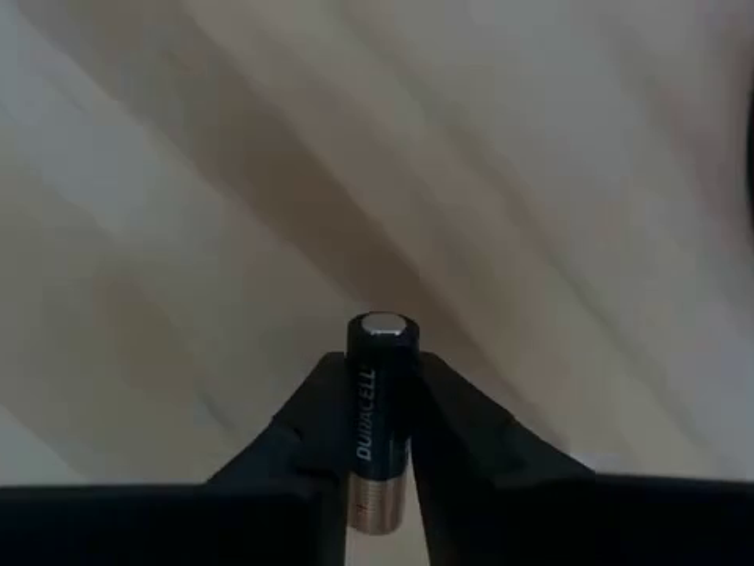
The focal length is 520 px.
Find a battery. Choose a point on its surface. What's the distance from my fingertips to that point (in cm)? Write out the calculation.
Where the fingertips would meet: pixel (373, 372), depth ~ 10.9 cm
Battery: pixel (384, 332), depth ~ 9.2 cm
Forward = object depth - fingertip depth = 9.2 - 10.9 = -1.7 cm
Right of the fingertips ~ 0.0 cm
Down from the fingertips ~ -1.0 cm
Distance = sqrt(forward**2 + right**2 + down**2) = sqrt((-1.7)**2 + 0.0**2 + (-1.0)**2) = 2.0 cm
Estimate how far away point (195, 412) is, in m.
0.117
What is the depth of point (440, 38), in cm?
10.5
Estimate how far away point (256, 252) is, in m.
0.111
